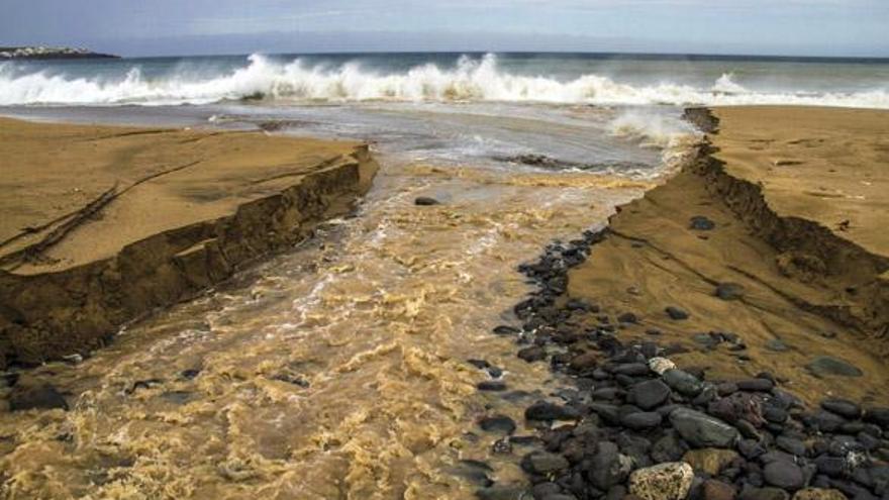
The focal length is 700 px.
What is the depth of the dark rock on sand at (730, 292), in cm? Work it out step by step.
Endpoints: (714, 291), (742, 291)
Physical span ≈ 26.1 cm
Span in the image = 742 − 714 = 28 px
Distance from the camera = focal length × physical span / span in the image = 700 × 26.1 / 28 = 652.5 cm
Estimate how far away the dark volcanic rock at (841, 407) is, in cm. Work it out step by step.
Endpoints: (821, 402), (860, 416)
Physical span ≈ 26.5 cm
Span in the image = √((860 − 821)² + (416 − 402)²) = 41 px
Distance from the camera = focal length × physical span / span in the image = 700 × 26.5 / 41 = 452.4 cm
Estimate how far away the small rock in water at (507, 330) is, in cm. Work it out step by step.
Endpoints: (492, 330), (522, 331)
Physical span ≈ 26.3 cm
Span in the image = √((522 − 492)² + (331 − 330)²) = 30 px
Distance from the camera = focal length × physical span / span in the image = 700 × 26.3 / 30 = 613.7 cm
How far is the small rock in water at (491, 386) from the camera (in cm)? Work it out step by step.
Endpoints: (476, 385), (506, 385)
Physical span ≈ 22.7 cm
Span in the image = 506 − 476 = 30 px
Distance from the camera = focal length × physical span / span in the image = 700 × 22.7 / 30 = 529.7 cm
